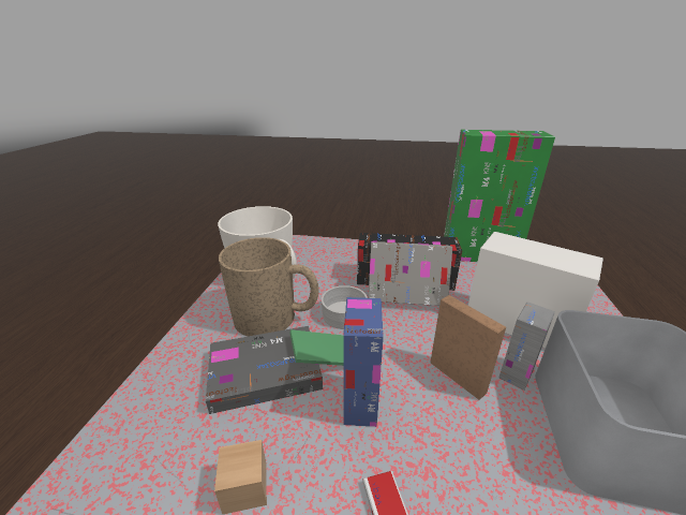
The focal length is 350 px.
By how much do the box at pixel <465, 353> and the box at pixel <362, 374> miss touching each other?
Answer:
6 cm
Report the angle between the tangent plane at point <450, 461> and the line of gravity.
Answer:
90°
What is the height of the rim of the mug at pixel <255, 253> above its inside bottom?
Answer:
9 cm
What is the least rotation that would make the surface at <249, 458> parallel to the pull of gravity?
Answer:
90°
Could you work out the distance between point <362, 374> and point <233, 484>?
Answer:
11 cm
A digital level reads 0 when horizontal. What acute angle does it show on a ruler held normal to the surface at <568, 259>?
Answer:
90°
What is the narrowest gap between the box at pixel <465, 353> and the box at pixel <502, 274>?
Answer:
8 cm
